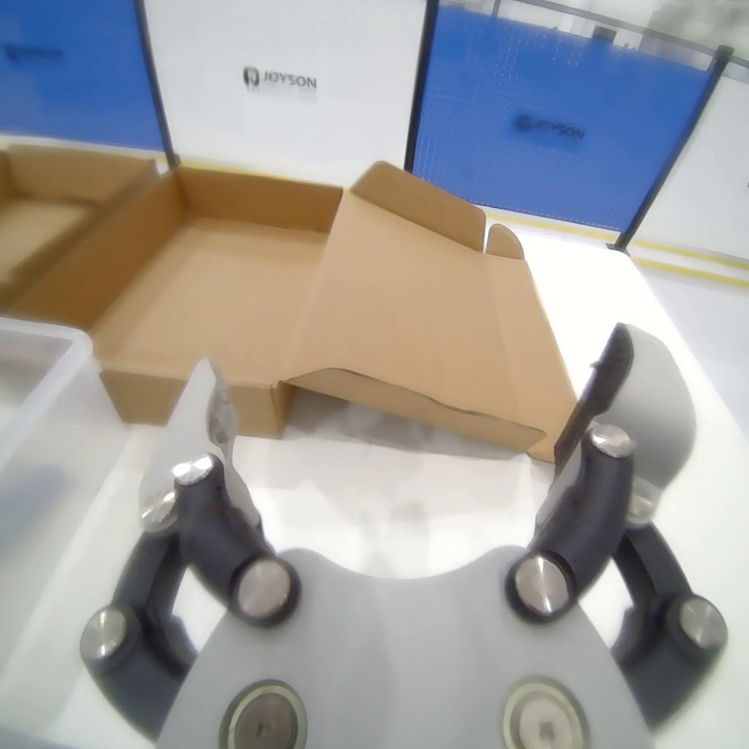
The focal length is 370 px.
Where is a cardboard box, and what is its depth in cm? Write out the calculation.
Pixel: (372, 294)
Endpoints: (44, 276), (546, 318)
Apparent size = √((546 - 44)² + (318 - 276)²) = 504 px
Real size ≈ 49.3 cm
Distance = focal length · real size / apparent size = 370 · 49.3 / 504 = 36.2 cm
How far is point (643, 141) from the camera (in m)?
2.061
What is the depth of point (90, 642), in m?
0.059
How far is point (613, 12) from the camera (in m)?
1.679
